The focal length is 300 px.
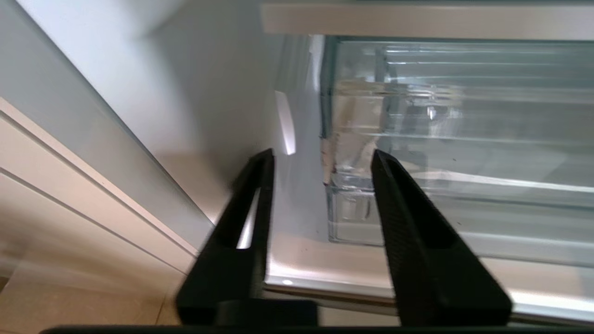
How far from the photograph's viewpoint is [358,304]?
24.2 centimetres

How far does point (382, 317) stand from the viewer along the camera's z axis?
23.2cm
